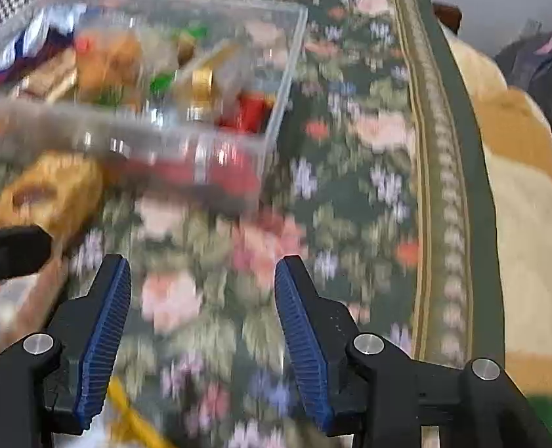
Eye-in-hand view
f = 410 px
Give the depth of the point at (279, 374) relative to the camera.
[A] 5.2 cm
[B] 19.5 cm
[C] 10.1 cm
[B] 19.5 cm
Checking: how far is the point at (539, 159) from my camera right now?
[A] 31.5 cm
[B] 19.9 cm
[A] 31.5 cm
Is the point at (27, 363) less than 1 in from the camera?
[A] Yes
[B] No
[B] No
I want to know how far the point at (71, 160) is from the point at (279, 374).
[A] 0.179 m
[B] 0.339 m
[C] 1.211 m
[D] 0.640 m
[A] 0.179 m
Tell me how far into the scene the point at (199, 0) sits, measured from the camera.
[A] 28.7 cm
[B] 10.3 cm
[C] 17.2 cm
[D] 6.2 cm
[A] 28.7 cm
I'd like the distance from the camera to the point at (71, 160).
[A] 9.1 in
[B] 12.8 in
[A] 9.1 in
